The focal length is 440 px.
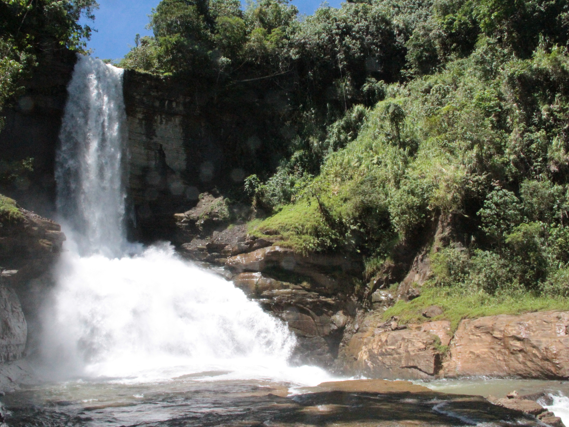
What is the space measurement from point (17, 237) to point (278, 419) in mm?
10903

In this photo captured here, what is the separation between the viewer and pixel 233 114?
24405 mm

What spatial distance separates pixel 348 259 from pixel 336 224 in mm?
1364

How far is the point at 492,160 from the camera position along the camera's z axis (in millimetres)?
14299

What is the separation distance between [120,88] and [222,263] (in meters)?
10.5

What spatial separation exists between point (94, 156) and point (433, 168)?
602 inches

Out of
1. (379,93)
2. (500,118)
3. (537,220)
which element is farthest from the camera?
(379,93)

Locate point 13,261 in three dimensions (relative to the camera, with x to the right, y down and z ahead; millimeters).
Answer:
(-8641, 1538, 13645)

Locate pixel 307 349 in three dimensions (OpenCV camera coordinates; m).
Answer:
(0.75, 4.54, 14.67)

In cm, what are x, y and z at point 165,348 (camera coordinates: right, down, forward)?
(-409, 463, 1485)

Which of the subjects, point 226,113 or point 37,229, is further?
point 226,113

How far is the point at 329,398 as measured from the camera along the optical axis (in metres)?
8.52

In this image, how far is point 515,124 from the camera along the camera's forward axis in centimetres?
1493

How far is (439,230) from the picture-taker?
47.3ft

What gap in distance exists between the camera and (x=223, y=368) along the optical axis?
13.4 meters

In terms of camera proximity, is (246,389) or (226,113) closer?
(246,389)

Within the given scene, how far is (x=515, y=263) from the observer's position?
1257cm

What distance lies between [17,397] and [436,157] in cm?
1484

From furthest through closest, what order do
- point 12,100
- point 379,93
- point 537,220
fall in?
point 379,93 → point 12,100 → point 537,220

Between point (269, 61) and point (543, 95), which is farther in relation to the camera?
point (269, 61)

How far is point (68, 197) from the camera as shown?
2009cm

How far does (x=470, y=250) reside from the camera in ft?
44.9

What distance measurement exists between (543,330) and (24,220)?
14.8m
